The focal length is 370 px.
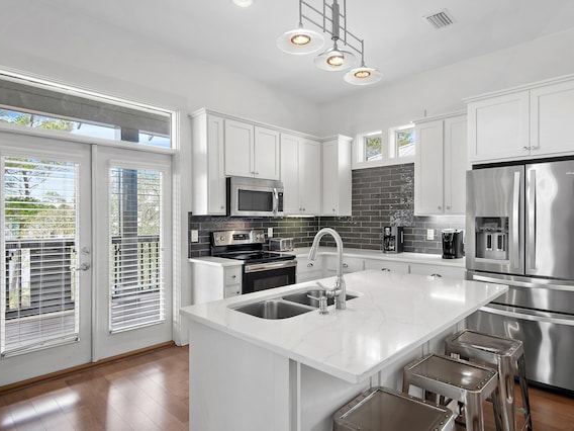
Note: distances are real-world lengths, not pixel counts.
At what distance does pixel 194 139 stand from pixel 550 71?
11.9ft

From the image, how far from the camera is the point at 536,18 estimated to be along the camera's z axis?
323 centimetres

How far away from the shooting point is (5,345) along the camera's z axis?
3.04m

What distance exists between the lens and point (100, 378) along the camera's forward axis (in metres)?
3.22

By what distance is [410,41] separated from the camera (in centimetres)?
371

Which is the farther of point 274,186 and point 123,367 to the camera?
point 274,186

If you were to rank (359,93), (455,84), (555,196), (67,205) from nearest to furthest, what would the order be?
1. (555,196)
2. (67,205)
3. (455,84)
4. (359,93)

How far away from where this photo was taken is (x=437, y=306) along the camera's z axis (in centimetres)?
189

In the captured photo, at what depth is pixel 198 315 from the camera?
1787 mm

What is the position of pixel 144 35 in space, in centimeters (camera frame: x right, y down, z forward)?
(-138, -174, 368)

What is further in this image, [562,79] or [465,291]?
[562,79]

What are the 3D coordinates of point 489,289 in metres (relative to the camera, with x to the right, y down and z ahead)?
(1.25, 0.46, 2.26)

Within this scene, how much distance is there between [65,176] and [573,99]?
13.8 feet

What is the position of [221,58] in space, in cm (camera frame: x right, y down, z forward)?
(-72, -174, 418)

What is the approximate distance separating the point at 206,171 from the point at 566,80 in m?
3.24

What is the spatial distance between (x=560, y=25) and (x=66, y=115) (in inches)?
178

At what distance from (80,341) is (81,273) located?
2.01 ft

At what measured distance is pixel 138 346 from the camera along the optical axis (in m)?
3.81

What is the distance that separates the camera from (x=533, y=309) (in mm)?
2895

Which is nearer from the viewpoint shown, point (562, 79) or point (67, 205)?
point (562, 79)

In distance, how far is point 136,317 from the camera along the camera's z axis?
3802 millimetres

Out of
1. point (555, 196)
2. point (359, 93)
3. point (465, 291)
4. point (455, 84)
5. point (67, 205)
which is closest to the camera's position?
point (465, 291)

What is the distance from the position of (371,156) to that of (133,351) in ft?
12.1
